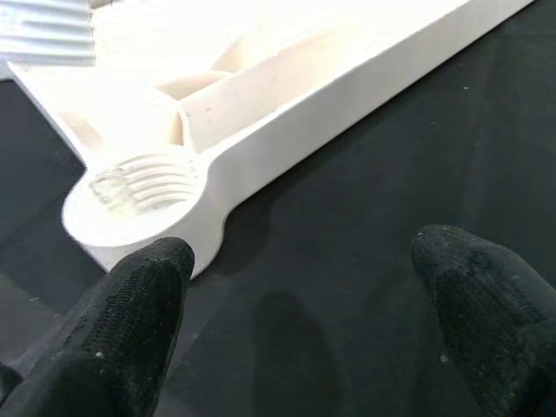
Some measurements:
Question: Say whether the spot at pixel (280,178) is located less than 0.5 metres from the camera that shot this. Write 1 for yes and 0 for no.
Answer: 1

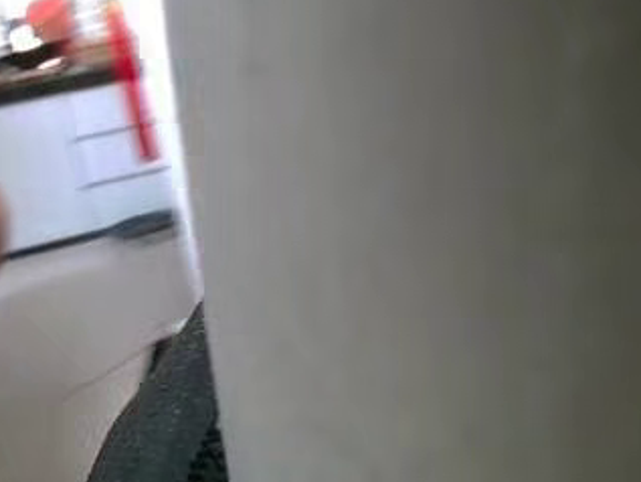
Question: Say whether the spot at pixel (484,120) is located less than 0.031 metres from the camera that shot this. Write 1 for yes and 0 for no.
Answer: 0

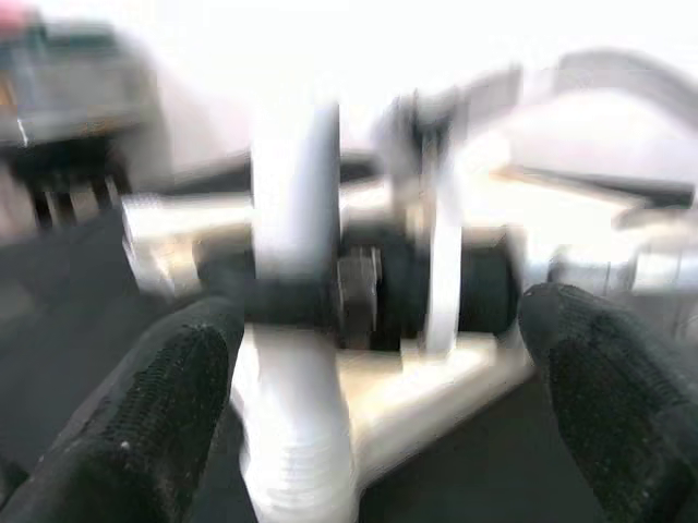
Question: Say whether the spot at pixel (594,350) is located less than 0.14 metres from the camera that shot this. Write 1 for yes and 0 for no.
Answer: 1

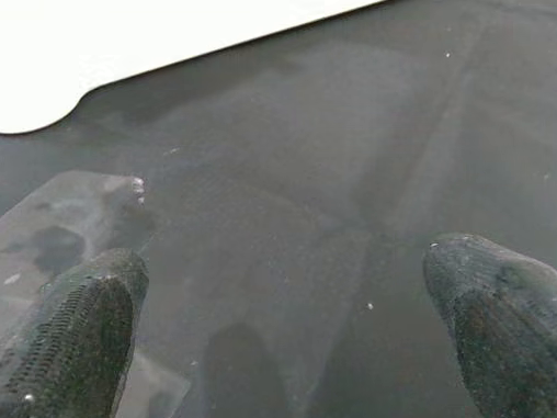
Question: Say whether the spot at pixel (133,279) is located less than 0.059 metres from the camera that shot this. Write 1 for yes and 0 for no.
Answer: 0

